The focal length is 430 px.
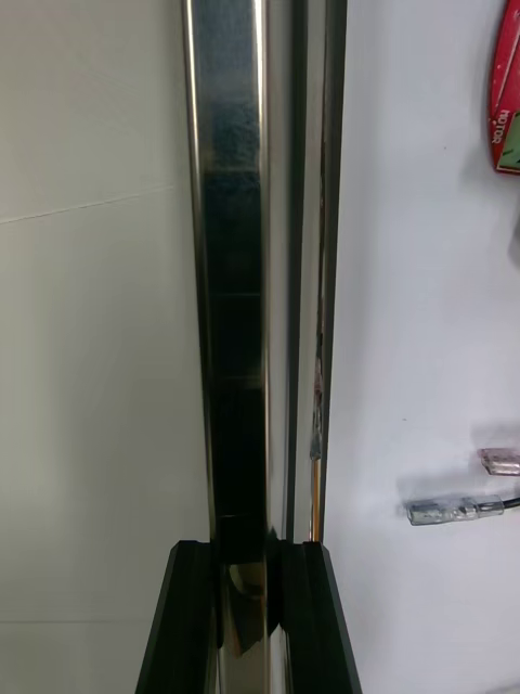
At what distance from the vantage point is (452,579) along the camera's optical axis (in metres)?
0.125

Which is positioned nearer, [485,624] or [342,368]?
[342,368]

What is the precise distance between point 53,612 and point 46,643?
0.053 feet

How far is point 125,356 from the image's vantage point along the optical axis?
107 millimetres

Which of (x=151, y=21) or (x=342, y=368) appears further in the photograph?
(x=342, y=368)

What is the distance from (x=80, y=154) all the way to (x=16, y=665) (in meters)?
0.172

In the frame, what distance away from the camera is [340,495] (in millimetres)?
118

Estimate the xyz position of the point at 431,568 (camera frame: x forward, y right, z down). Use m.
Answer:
(0.124, 0.053, 0.065)

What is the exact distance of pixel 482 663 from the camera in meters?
0.136

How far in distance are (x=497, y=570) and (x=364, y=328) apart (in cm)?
8.6

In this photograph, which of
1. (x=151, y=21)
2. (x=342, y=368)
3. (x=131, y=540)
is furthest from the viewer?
(x=131, y=540)

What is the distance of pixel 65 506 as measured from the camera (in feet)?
0.411

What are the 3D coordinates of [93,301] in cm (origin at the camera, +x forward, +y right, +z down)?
(10.3, -3.8, -1.1)

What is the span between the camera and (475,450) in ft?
0.365

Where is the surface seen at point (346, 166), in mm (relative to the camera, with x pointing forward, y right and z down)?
(92, 21, -39)

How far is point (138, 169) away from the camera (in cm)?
9.3

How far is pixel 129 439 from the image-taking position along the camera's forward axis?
11.6 cm

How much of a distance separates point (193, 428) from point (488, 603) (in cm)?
10.4

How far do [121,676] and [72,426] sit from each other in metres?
0.101

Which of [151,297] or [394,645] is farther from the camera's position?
[394,645]

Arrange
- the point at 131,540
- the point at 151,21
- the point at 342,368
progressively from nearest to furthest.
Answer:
the point at 151,21 < the point at 342,368 < the point at 131,540

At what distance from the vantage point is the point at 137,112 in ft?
0.292
